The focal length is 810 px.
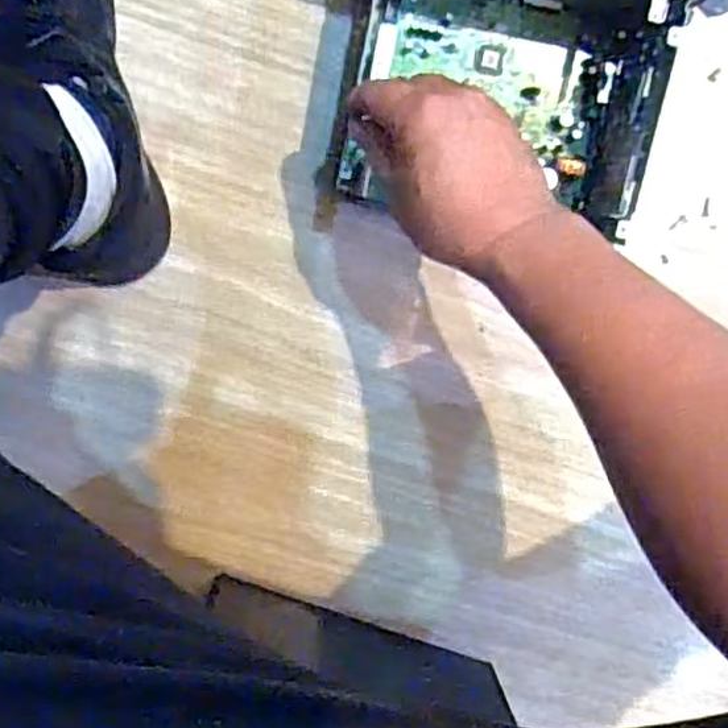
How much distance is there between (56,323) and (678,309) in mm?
432

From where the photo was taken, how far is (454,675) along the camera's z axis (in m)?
0.631

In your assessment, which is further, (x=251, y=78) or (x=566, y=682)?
(x=566, y=682)

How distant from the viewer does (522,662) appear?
65.2 cm

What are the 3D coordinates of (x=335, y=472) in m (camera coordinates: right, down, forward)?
(-0.022, 0.082, 0.614)

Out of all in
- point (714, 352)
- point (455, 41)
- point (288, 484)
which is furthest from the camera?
point (288, 484)

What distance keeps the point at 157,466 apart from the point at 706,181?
45.7cm

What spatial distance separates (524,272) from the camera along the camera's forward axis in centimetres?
37.1

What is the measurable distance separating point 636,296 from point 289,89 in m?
0.331

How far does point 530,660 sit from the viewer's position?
0.650 metres

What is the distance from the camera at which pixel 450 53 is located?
1.831 feet

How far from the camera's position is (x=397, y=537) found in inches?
24.49

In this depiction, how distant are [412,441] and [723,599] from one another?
0.336 m

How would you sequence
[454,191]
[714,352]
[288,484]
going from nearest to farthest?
[714,352]
[454,191]
[288,484]

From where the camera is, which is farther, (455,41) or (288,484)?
(288,484)

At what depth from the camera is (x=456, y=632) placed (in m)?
0.641

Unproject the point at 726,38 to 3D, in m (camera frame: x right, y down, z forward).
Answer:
(0.260, -0.234, 0.585)

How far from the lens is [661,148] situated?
1.961 feet

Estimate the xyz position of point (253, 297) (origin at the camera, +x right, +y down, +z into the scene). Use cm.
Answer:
(-8.0, -4.8, 59.2)

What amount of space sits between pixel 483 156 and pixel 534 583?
0.372 m

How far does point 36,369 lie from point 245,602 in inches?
9.14

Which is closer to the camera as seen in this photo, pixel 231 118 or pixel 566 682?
pixel 231 118

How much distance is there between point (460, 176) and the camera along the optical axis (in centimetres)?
38.9
